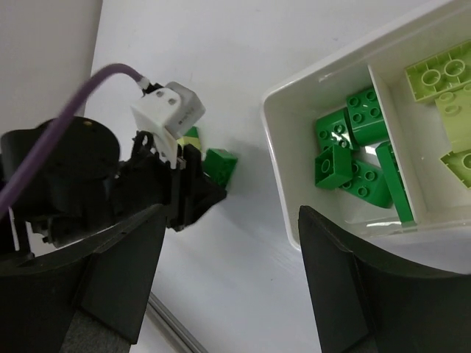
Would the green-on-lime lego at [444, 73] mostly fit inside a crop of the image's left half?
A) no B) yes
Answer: A
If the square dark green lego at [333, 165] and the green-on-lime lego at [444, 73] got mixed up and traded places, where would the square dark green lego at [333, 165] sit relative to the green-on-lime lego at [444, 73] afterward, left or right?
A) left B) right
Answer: B
